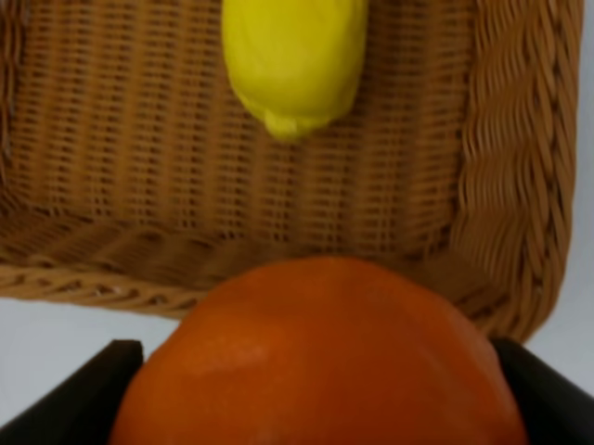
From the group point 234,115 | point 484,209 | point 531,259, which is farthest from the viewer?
point 234,115

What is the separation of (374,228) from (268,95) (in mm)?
80

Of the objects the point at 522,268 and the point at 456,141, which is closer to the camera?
the point at 522,268

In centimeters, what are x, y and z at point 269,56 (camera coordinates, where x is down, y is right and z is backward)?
(-6.2, -1.1, -21.0)

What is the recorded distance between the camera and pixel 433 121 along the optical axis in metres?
0.258

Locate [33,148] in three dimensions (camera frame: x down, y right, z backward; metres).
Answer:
(-0.039, -0.138, -0.296)

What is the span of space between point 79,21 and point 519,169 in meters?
0.229

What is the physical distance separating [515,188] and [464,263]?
36mm

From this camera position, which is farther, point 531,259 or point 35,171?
point 35,171

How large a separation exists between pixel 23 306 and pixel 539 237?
0.875ft

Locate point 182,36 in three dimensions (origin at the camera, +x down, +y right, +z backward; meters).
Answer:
(-0.093, -0.058, -0.283)

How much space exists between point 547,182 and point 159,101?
0.183 meters

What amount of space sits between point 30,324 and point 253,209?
147 millimetres

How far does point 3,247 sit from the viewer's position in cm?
25.1

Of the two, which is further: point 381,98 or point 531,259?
point 381,98

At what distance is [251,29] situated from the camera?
0.689 feet

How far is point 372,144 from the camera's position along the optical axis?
26.3 cm

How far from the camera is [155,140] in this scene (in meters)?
0.286

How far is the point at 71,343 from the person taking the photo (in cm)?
30.9

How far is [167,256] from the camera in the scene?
0.252 metres

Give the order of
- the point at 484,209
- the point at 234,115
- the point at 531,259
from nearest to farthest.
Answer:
the point at 531,259 → the point at 484,209 → the point at 234,115

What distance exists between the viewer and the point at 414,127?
0.259 m

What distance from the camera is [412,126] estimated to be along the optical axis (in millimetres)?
260
